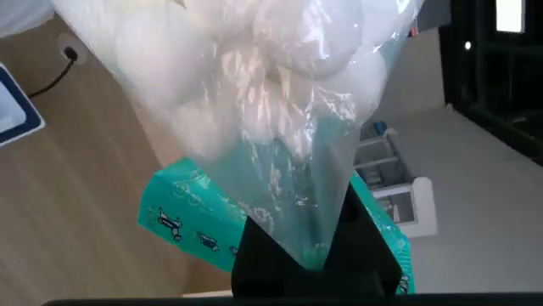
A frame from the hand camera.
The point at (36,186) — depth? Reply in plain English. 0.433m.
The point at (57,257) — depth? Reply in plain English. 0.440m from the camera.
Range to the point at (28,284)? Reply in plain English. I'd say 0.395m.
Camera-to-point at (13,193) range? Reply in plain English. About 0.402m.
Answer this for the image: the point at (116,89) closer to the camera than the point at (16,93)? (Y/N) N.
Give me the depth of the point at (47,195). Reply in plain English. Approximately 0.447m.
